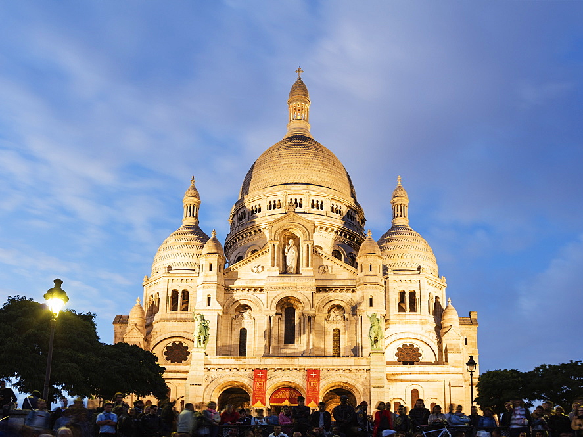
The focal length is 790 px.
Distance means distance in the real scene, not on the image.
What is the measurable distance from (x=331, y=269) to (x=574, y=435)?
44.7 m

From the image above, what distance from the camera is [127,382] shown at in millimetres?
54991

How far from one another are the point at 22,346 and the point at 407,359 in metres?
39.9

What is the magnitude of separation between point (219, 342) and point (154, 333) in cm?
1488

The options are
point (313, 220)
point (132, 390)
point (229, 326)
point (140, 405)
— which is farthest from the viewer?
point (313, 220)

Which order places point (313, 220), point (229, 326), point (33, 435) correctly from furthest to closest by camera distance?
point (313, 220) → point (229, 326) → point (33, 435)

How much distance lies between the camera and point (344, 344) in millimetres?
64215

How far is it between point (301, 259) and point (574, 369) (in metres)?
23.2

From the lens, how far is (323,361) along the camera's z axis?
5902 cm

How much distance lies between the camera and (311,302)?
64323 millimetres

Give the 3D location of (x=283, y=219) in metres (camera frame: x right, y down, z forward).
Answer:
(-0.68, 0.12, 68.50)

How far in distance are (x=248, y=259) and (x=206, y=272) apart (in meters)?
4.21

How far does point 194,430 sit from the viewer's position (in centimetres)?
2290

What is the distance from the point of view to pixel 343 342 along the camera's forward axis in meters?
64.3

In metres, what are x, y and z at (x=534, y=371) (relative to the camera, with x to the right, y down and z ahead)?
(17.91, 11.28, 58.24)

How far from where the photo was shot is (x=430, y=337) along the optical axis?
7558cm

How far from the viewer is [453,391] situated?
69.0 metres

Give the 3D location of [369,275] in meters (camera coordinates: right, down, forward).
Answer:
(6.36, 4.64, 64.73)

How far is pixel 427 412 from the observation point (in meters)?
27.2

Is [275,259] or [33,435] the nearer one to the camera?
[33,435]

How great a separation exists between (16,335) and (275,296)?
23.7 meters

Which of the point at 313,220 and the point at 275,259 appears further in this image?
the point at 313,220
